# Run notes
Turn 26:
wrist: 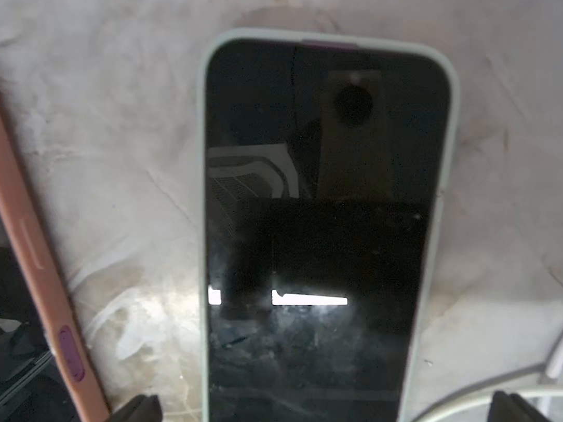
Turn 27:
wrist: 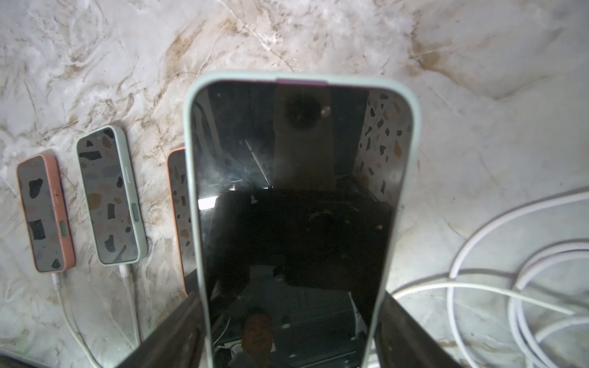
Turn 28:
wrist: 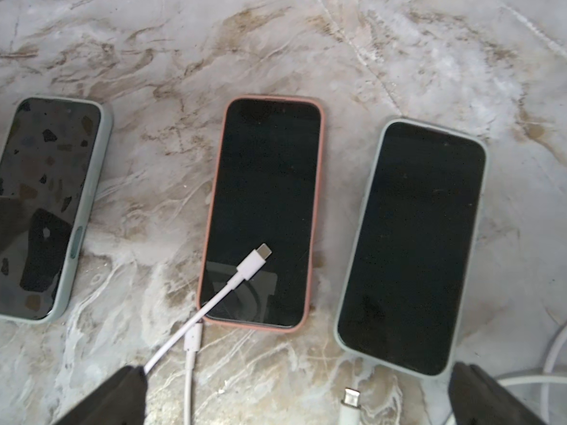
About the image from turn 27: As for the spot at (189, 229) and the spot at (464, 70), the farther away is the spot at (189, 229).
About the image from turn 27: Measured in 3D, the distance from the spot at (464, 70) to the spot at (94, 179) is 38 centimetres.
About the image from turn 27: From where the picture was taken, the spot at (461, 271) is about 15 centimetres away.
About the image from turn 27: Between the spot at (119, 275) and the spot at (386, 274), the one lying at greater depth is the spot at (119, 275).
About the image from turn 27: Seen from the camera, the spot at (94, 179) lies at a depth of 25 centimetres.
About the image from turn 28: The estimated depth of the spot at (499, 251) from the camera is 21 centimetres.
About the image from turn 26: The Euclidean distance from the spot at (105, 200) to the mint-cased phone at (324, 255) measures 8 centimetres.
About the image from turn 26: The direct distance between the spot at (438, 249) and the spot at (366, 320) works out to 3 centimetres.
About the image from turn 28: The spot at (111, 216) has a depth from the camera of 24 centimetres.
